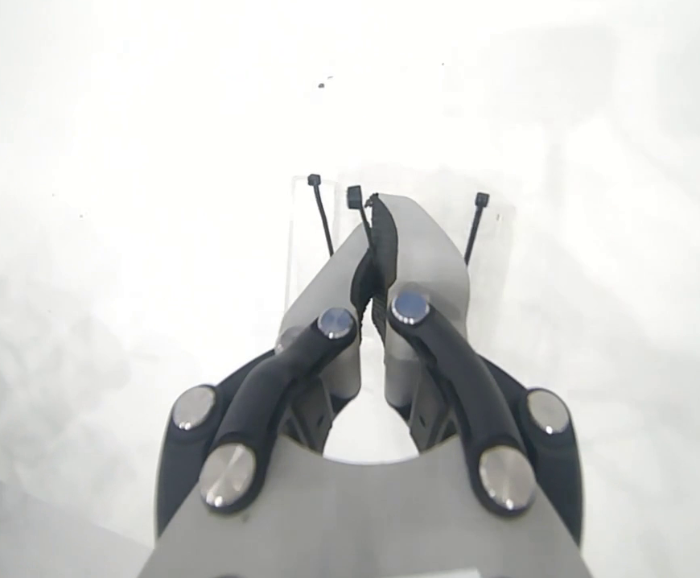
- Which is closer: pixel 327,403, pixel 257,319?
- Pixel 327,403.
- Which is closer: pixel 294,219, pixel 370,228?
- Pixel 370,228.
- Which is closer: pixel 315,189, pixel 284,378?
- Pixel 284,378.
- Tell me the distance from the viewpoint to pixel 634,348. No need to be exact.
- 0.15 m.
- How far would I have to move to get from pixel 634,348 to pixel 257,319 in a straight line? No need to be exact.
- 0.20 m.
